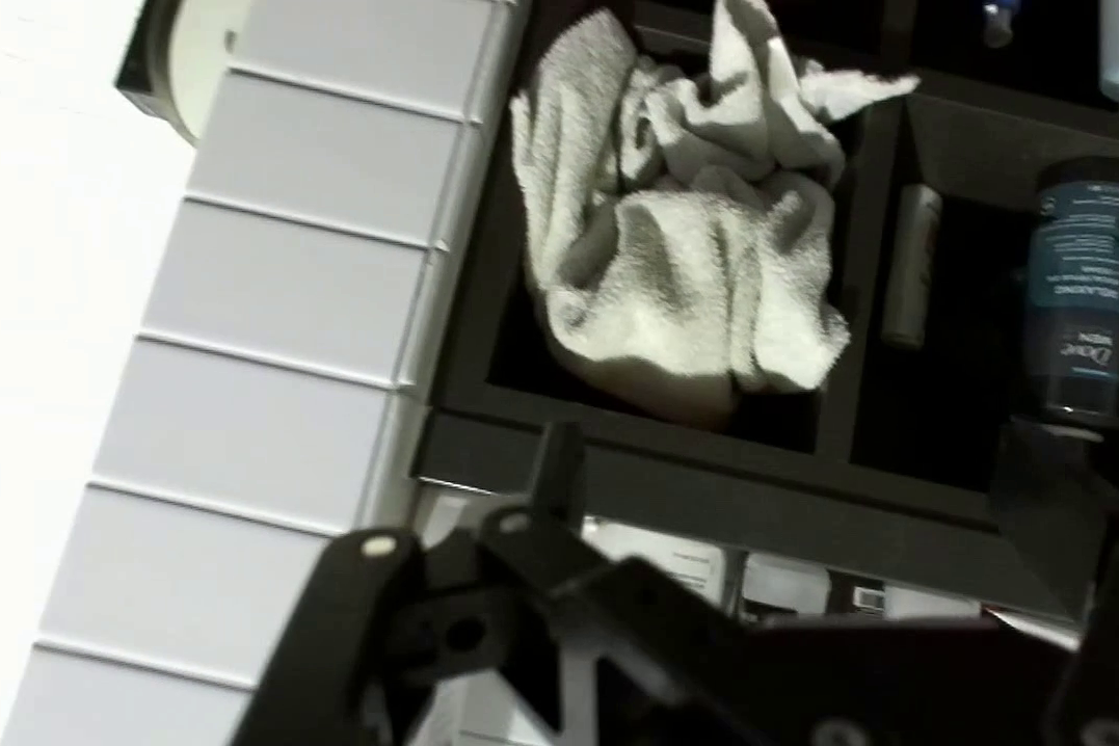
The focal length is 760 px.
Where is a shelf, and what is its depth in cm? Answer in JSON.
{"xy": [731, 498], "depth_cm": 41.3}
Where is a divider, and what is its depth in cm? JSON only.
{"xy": [864, 290], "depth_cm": 44.5}
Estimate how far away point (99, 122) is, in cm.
64.4
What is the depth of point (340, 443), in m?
0.37
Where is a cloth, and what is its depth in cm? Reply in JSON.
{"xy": [669, 269], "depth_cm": 41.8}
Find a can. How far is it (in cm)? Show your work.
Pixel: (1081, 269)
Edge pixels: (1070, 424), (1093, 155)
Size in pixels = sqrt((1093 - 1070)**2 + (424 - 155)**2) = 270 px
True size ~ 17.0 cm
Depth = focal length * true size / size in pixels = 760 * 17.0 / 270 = 47.9 cm
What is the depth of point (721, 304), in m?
0.42
